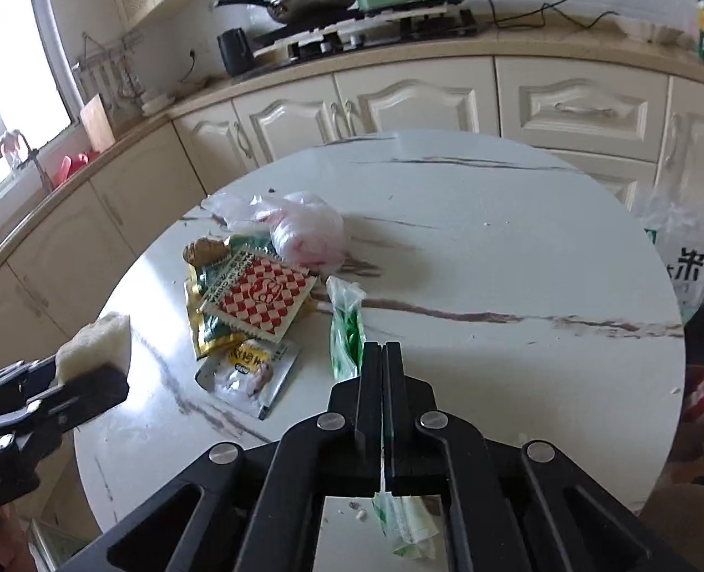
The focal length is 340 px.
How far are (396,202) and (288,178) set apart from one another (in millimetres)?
179

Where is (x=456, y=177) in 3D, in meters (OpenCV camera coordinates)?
(0.109, -0.114, 0.334)

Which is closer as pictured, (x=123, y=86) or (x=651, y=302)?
(x=651, y=302)

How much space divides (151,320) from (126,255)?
42.23 inches

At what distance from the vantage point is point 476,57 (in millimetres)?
585

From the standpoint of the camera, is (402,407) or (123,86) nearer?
(402,407)

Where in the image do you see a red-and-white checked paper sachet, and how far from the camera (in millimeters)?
(261,297), 226 millimeters

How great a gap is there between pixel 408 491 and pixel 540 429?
11.9 centimetres

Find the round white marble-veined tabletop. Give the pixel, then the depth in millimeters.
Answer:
(519, 252), 237 millimeters

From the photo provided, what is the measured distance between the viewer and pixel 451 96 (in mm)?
680

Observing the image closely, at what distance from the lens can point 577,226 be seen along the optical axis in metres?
0.24

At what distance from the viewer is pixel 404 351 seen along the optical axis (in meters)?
0.21

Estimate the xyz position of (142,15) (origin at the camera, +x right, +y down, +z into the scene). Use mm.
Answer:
(-1118, -1340, 1082)

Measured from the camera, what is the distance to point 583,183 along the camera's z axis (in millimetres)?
273

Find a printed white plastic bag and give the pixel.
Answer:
(683, 247)

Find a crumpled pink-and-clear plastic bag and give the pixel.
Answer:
(308, 233)

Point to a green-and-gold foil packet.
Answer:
(208, 319)

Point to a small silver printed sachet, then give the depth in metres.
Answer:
(250,371), 0.221 metres

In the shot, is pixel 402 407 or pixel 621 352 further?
pixel 621 352

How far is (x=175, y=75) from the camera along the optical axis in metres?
1.55

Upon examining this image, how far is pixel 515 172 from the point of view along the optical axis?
0.31m

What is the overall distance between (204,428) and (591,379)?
0.24 meters

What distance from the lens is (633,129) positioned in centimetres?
50.4
